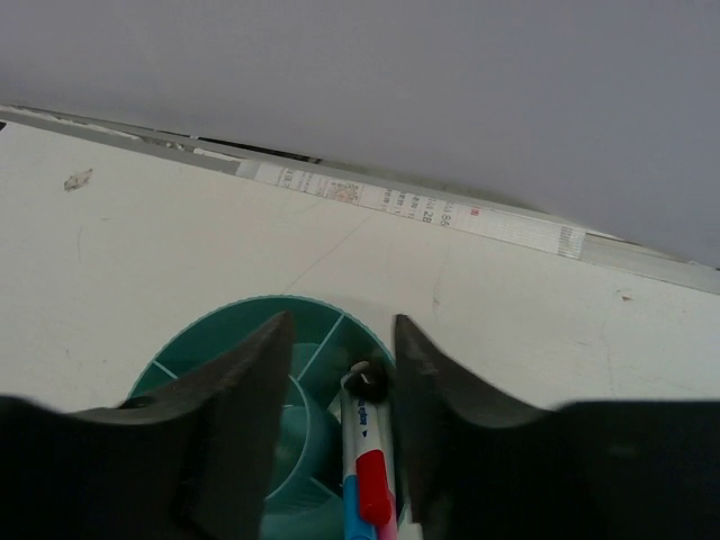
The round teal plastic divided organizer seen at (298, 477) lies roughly 0.07 m from the fingertips.
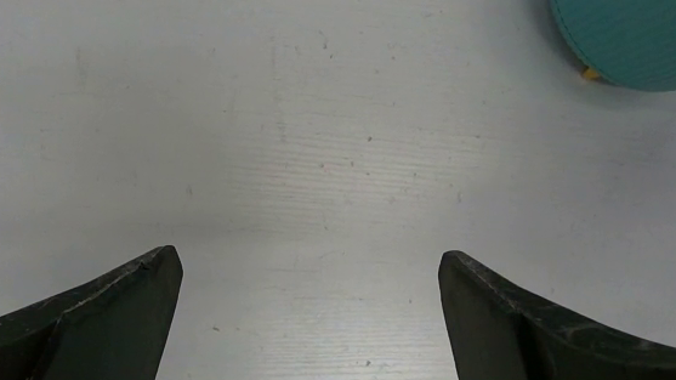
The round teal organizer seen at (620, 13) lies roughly 0.23 m from the fingertips.
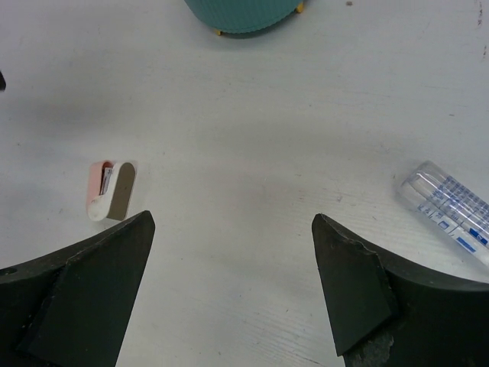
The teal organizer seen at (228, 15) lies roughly 0.22 m from the fingertips.
